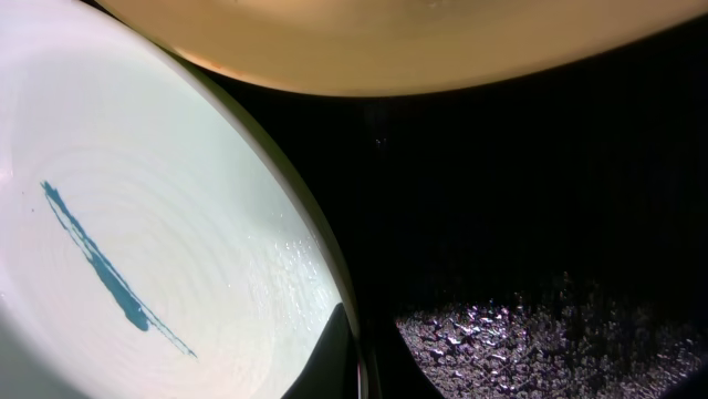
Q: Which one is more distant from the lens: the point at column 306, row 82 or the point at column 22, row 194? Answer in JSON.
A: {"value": "point at column 22, row 194"}
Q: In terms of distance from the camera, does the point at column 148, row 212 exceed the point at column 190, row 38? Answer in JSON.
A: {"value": true}
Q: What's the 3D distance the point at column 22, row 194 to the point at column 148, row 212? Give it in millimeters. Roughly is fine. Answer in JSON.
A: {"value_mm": 55}
